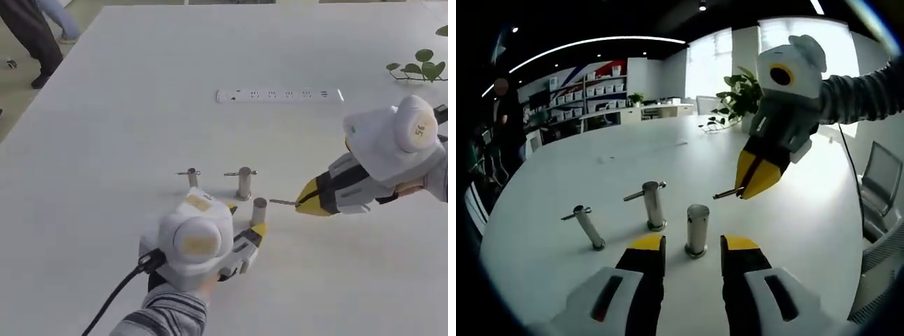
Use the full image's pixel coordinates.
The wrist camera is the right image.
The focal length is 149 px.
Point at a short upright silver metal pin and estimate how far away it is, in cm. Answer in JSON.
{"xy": [697, 227], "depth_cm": 12.7}
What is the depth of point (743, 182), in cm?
14.7
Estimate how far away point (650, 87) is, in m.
4.794
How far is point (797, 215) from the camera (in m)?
0.198
